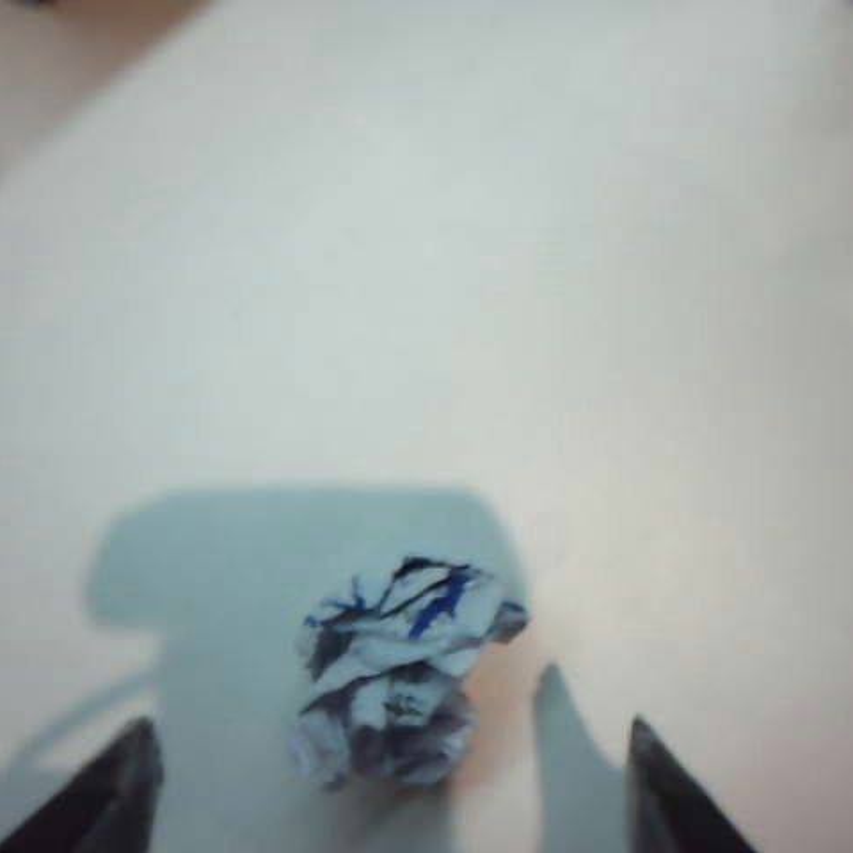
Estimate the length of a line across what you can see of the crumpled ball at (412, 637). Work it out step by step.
Real span ~ 3.9 cm
Endpoints: (405, 783), (417, 556)
Apparent span = sqrt((417 - 405)**2 + (783 - 556)**2) = 227 px
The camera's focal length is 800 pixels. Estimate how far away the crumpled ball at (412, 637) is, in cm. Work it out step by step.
Depth = focal length * real span / apparent span = 800 * 3.9 / 227 = 13.7 cm
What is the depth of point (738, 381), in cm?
17.1
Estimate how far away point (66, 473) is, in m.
0.173
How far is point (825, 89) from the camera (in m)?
0.186
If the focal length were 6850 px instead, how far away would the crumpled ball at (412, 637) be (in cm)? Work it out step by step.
Depth = focal length * real span / apparent span = 6850 * 3.9 / 227 = 117.7 cm
